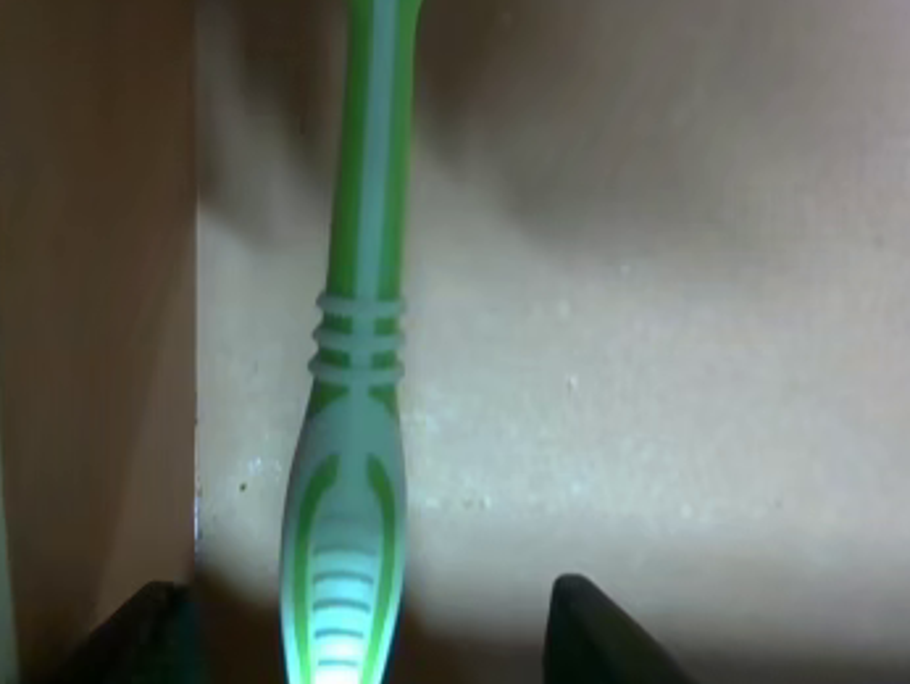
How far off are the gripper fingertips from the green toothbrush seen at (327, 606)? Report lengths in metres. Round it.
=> 0.01 metres
